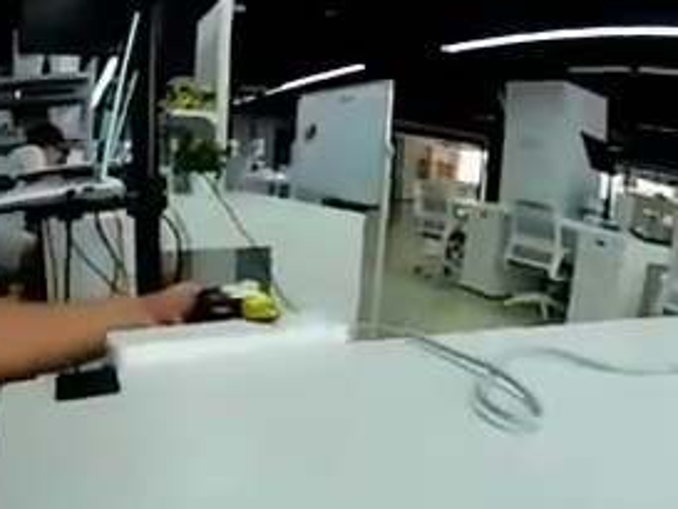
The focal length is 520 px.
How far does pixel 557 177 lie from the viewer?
6.34 meters

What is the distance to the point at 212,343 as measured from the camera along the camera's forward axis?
44.1 centimetres

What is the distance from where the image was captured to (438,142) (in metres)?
6.00

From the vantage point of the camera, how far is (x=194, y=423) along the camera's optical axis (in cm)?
31.1

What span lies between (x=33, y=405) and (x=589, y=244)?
3.67m

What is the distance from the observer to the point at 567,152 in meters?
6.27

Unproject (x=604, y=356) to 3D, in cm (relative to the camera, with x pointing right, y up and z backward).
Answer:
(30.7, -9.9, -53.9)

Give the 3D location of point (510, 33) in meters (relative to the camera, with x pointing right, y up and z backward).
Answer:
(1.701, 2.277, -4.722)

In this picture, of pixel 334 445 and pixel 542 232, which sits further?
pixel 542 232

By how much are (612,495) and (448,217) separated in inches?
183.50

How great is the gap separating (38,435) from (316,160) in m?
2.71

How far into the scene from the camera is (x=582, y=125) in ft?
20.83

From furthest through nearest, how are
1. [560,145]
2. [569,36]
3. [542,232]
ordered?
[560,145] → [569,36] → [542,232]

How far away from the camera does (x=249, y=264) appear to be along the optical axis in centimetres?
194.3

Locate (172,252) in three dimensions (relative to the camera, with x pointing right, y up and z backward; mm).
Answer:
(-583, 23, -1796)

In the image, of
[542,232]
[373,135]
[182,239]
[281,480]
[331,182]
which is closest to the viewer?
[281,480]

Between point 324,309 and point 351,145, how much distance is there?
35.79 inches

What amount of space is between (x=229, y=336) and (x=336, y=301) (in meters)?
1.67

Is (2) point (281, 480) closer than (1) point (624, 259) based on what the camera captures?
Yes

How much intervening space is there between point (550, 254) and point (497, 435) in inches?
142.77

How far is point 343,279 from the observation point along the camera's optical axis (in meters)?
2.11

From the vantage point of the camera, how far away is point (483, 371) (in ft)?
1.50

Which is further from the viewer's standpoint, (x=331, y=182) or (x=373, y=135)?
(x=331, y=182)
